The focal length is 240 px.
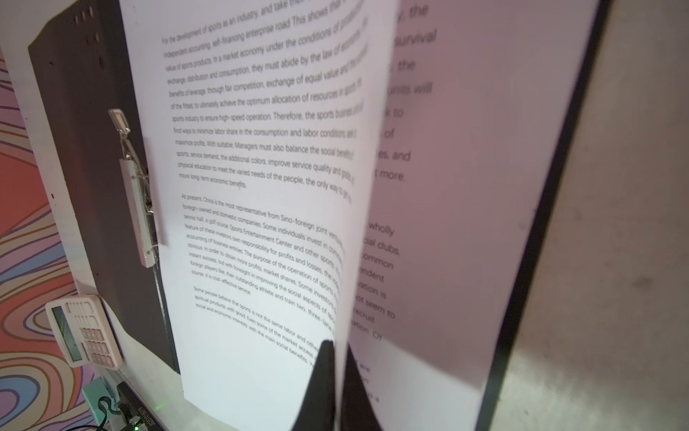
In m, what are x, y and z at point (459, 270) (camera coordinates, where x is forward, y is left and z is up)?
(0.083, -0.044, -0.018)

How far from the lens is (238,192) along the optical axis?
0.442 feet

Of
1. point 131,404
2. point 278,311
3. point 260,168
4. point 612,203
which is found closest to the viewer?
point 612,203

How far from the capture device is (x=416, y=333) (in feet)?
0.32

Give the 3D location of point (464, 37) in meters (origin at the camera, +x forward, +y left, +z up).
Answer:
(0.068, -0.037, 0.047)

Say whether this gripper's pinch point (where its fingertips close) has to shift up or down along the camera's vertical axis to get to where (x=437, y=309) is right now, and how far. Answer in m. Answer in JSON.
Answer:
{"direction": "up", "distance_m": 0.018}

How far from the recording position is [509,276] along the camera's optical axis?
0.08 meters

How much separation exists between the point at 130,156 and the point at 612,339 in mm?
270

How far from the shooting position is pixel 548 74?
61 millimetres

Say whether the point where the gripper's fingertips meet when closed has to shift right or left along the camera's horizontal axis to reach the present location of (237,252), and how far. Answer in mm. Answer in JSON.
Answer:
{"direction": "left", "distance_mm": 57}

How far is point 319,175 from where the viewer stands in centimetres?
10.4

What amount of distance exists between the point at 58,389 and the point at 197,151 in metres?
0.74

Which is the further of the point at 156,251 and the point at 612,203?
the point at 156,251

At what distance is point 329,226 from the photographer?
0.354 ft

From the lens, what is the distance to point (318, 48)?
9.1 cm

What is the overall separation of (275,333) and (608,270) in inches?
5.80

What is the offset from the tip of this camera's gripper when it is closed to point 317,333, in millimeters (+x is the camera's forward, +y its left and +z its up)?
(35, 7, -9)

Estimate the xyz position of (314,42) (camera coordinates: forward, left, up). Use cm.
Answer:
(9.2, 0.6, 6.1)

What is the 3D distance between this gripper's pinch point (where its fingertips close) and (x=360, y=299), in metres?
0.02

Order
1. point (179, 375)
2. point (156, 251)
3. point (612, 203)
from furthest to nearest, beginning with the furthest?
point (179, 375)
point (156, 251)
point (612, 203)

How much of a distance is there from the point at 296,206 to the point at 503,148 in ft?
0.27

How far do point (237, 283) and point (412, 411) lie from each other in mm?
116

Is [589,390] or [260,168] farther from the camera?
[260,168]

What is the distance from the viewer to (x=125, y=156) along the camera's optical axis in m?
0.19

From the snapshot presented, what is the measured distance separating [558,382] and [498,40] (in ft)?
0.32

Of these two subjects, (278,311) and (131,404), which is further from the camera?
(131,404)

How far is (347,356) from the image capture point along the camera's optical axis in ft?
0.27
